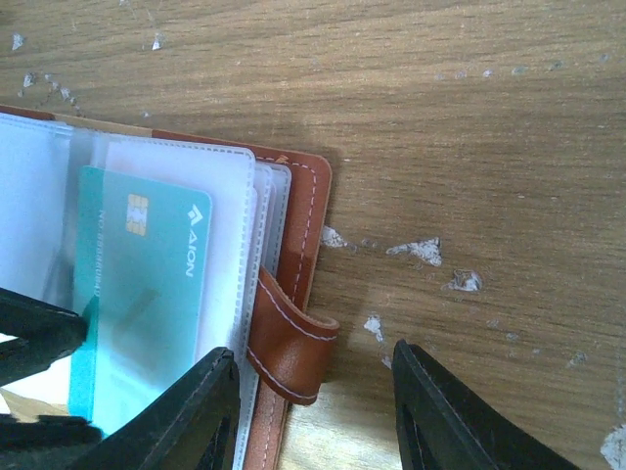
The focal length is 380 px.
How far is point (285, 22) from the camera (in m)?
0.102
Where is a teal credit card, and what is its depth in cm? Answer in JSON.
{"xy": [142, 229], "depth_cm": 10.5}
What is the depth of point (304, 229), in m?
0.101
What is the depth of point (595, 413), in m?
0.083
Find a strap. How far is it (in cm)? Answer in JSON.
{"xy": [290, 345], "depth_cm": 9.3}
